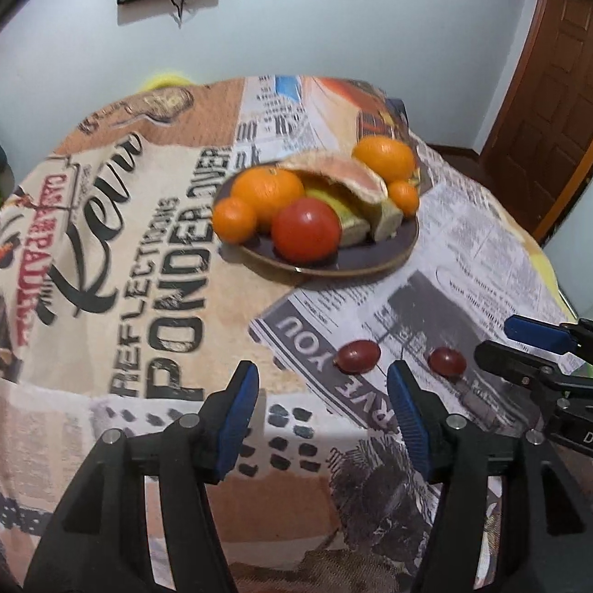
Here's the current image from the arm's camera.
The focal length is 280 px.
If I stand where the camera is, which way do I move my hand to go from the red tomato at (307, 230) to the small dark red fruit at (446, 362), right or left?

right

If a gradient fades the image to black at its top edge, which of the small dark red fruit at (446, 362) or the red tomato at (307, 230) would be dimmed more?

the red tomato

